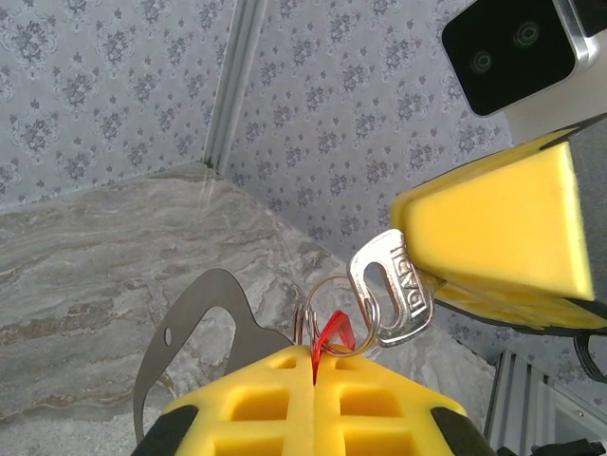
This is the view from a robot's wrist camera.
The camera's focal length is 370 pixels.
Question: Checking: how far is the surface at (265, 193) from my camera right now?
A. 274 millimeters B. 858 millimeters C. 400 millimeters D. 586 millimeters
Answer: B

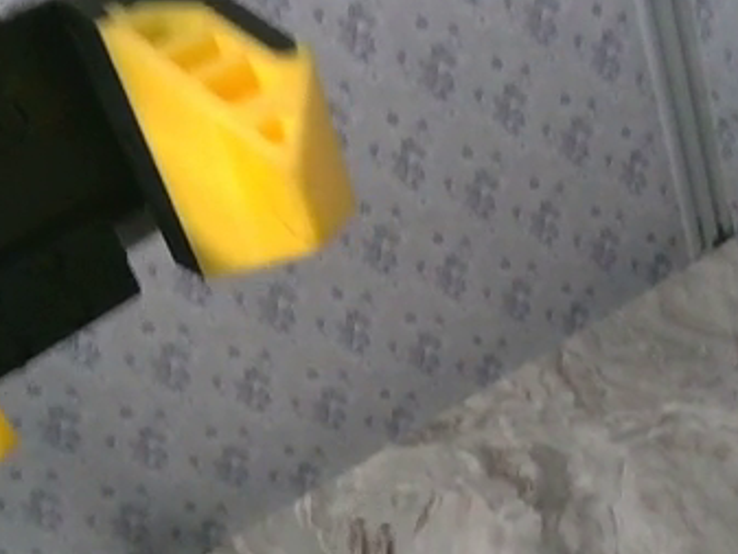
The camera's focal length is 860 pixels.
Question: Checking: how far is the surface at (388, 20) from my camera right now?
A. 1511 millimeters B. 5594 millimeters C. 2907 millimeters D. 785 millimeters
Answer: D

